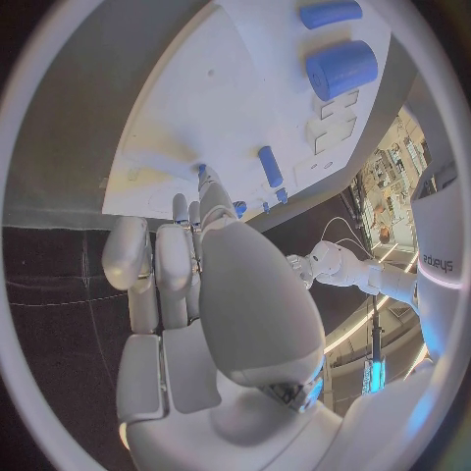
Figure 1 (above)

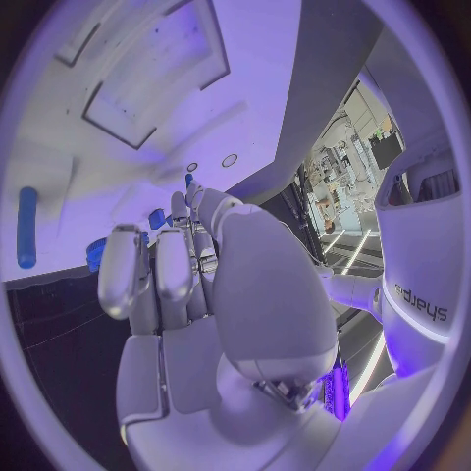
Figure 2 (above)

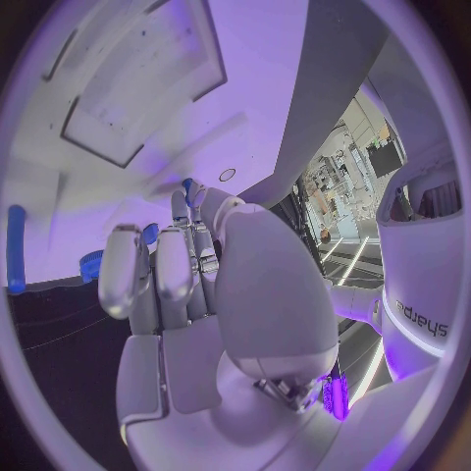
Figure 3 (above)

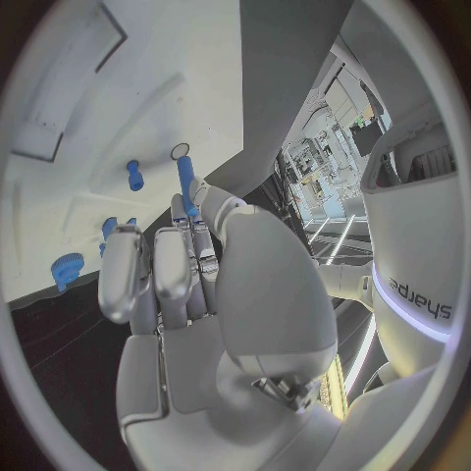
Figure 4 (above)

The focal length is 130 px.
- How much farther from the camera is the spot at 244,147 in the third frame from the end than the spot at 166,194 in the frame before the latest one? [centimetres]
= 3.0
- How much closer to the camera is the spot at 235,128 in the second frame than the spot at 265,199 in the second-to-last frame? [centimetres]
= 31.1
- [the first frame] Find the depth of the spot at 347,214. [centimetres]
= 61.1
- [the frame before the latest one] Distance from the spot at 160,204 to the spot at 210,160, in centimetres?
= 7.1
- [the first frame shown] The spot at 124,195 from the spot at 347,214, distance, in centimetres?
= 97.2
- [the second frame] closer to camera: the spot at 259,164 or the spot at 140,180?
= spot at 140,180
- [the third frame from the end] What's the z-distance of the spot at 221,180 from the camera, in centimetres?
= 20.5
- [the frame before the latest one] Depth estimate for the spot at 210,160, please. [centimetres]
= 12.1
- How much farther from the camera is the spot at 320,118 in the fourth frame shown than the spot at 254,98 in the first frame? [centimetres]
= 169.2
